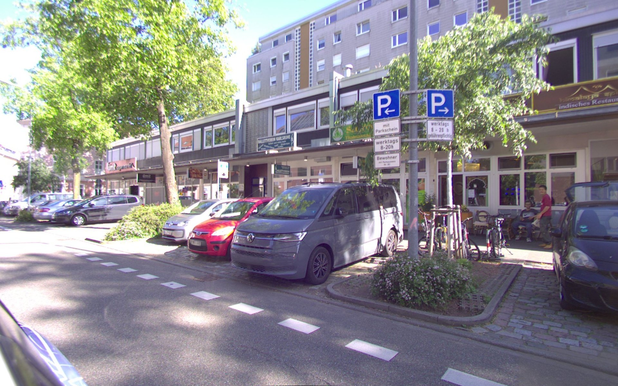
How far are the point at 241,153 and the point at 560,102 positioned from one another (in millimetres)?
16160

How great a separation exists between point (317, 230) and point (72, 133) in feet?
85.4

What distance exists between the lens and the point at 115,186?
34.0 meters

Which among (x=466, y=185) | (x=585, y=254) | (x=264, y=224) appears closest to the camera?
(x=585, y=254)

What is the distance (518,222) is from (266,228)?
8.90m

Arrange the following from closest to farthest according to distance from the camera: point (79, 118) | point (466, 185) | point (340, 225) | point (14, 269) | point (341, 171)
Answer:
point (340, 225) → point (14, 269) → point (466, 185) → point (341, 171) → point (79, 118)

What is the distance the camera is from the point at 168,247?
1025 cm

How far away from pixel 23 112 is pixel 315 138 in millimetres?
18217

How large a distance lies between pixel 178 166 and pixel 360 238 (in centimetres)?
1801

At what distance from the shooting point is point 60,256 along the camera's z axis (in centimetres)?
872

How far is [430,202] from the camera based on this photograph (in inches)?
492

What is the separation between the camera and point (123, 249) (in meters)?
9.93

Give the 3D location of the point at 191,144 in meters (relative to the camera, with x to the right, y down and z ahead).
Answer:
(-9.92, -4.04, 28.15)

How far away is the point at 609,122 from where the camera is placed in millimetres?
9003

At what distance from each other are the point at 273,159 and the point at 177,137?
1266 centimetres

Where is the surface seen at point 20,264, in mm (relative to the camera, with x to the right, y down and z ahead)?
(-6576, 1633, 7432)

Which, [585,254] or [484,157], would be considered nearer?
[585,254]

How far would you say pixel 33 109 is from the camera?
1975 cm

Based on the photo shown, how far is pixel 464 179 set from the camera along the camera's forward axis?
12371 mm

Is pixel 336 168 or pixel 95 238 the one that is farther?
pixel 336 168

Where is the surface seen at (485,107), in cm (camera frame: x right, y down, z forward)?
(377, -170, 668)

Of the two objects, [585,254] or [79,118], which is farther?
[79,118]

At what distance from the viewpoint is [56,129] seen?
20.9 m
